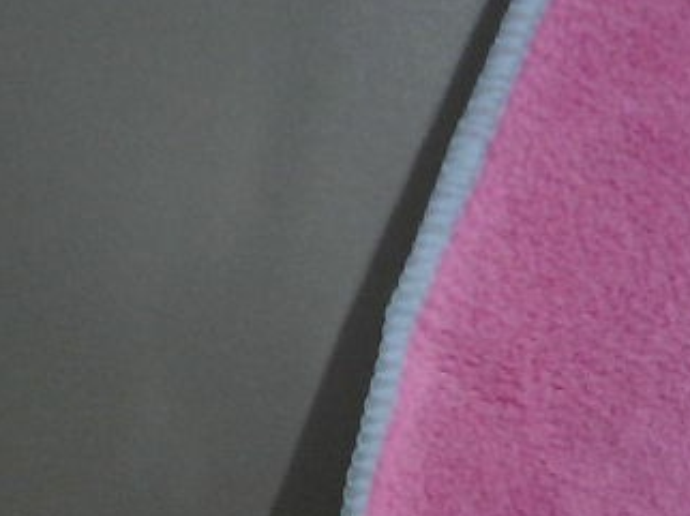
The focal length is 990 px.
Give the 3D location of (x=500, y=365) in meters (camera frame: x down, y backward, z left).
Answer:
(0.019, -0.178, -0.028)

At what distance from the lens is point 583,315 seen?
184 millimetres

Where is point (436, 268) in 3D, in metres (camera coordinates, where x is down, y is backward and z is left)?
(0.002, -0.174, -0.016)

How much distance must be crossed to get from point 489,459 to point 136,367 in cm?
6.5

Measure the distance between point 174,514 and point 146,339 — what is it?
0.03 m

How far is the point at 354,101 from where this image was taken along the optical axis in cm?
17.2

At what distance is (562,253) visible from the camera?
0.18 meters

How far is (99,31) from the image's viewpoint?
0.16m

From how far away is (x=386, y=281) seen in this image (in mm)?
173

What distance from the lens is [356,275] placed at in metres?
0.17

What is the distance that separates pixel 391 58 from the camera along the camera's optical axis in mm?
174

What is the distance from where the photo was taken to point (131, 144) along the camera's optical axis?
15.9cm

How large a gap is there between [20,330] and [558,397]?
95mm

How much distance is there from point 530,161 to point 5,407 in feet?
0.33

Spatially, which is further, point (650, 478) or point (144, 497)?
point (650, 478)

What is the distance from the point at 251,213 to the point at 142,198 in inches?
0.71

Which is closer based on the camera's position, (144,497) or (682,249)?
(144,497)

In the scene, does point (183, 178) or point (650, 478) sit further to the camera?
point (650, 478)

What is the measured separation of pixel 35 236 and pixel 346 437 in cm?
6.1

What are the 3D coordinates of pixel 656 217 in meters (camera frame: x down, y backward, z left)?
(-0.007, -0.190, -0.058)

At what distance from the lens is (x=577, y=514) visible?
181 millimetres
